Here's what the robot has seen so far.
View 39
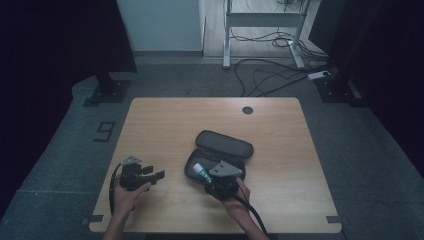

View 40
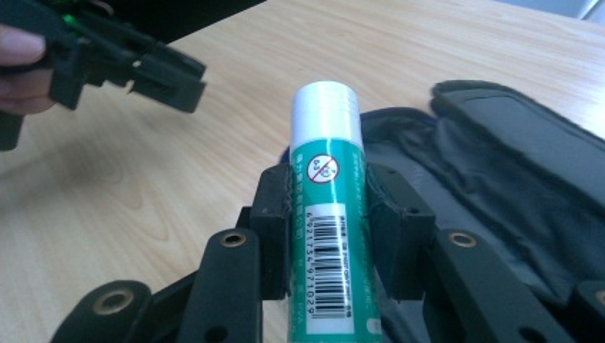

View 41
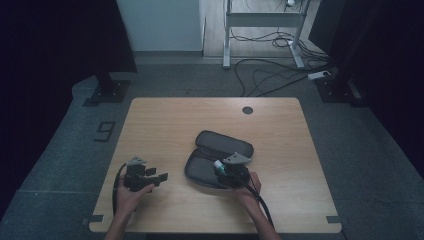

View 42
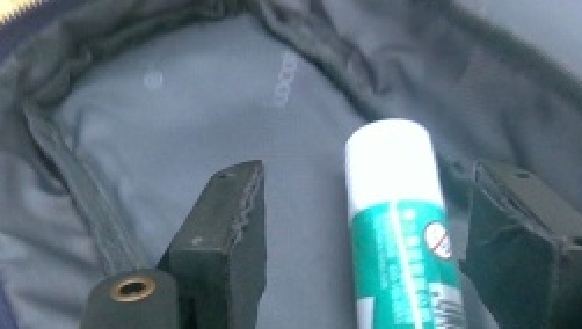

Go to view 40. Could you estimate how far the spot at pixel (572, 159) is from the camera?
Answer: Seen from the camera, the spot at pixel (572, 159) lies at a depth of 7.4 in.
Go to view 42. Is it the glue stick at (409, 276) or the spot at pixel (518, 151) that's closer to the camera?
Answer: Between the glue stick at (409, 276) and the spot at pixel (518, 151), the one closer to the camera is the glue stick at (409, 276).
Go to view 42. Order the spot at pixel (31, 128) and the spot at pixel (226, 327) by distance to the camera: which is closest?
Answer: Of the spot at pixel (31, 128) and the spot at pixel (226, 327), the camera is closer to the spot at pixel (226, 327).
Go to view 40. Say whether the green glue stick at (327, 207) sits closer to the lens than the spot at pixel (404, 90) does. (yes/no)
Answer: Yes
